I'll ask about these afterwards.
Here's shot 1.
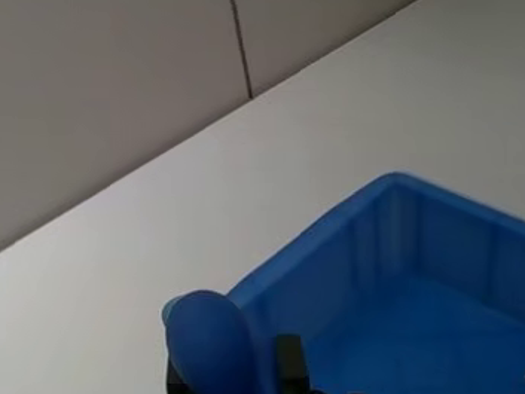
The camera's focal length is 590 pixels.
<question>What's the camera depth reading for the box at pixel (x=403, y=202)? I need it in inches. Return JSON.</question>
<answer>{"estimate_in": 14.1}</answer>
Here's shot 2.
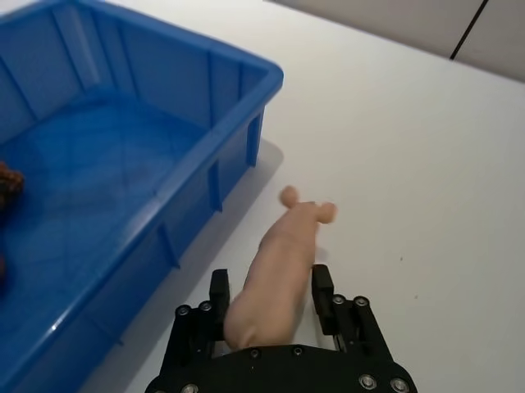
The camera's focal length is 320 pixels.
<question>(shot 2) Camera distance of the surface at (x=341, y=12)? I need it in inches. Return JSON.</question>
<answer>{"estimate_in": 15.9}</answer>
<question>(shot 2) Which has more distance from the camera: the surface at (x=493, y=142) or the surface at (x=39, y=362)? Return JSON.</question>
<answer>{"estimate": "surface at (x=493, y=142)"}</answer>
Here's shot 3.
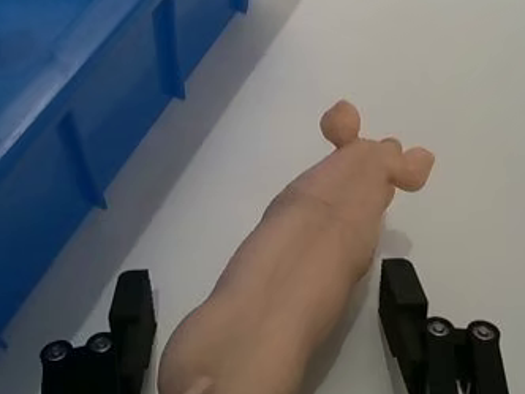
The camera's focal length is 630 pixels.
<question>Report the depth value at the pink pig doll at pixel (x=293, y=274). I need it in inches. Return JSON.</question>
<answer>{"estimate_in": 5.2}</answer>
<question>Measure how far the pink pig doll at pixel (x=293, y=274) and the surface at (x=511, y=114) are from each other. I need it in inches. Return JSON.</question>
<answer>{"estimate_in": 4.7}</answer>
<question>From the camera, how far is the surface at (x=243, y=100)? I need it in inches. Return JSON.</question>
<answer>{"estimate_in": 8.1}</answer>
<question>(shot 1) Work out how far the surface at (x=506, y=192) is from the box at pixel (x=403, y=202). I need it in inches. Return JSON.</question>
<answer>{"estimate_in": 5.1}</answer>
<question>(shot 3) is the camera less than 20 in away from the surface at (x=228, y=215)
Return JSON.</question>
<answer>{"estimate": true}</answer>
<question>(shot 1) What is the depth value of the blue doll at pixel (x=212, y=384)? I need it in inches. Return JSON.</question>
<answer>{"estimate_in": 6.1}</answer>
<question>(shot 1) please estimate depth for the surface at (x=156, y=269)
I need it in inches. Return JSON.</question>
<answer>{"estimate_in": 16.8}</answer>
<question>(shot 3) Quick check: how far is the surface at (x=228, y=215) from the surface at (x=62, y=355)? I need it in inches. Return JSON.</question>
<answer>{"estimate_in": 2.5}</answer>
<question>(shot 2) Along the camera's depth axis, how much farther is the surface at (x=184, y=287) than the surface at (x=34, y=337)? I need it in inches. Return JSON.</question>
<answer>{"estimate_in": 3.3}</answer>
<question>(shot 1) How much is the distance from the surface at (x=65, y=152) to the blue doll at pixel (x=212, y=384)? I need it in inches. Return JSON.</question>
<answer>{"estimate_in": 15.1}</answer>
